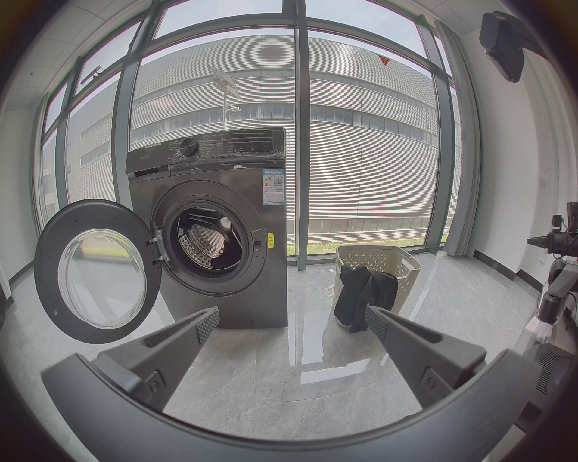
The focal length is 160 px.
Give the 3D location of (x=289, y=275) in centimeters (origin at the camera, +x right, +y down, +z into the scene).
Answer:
(0.5, 32.8, 113.0)

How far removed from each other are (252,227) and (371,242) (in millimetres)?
1230

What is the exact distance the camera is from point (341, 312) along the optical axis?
0.570 meters

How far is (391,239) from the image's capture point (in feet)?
4.503

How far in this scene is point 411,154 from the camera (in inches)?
42.76

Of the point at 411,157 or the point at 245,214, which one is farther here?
the point at 411,157

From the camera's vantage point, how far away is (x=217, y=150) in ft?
1.333

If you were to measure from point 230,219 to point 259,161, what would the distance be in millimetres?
203

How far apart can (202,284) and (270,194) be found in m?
0.446

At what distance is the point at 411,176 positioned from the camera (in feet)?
3.806

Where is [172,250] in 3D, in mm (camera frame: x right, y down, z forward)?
(-440, 73, 505)

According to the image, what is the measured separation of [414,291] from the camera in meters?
0.854

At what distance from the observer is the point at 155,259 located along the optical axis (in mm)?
458

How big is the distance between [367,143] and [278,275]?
1151mm

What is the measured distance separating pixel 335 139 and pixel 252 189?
0.884 metres

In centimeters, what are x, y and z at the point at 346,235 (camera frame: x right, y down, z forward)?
(49.6, 4.3, 129.5)

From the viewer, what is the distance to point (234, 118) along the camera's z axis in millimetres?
898

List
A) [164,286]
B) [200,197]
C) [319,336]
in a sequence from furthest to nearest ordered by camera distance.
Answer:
1. [319,336]
2. [164,286]
3. [200,197]

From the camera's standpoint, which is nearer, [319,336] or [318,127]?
[319,336]

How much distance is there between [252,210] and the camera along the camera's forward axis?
0.486 m

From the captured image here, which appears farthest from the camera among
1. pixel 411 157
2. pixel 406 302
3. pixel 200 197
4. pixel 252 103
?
pixel 411 157

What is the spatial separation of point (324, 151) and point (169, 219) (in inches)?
40.16

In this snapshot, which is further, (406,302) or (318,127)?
(318,127)
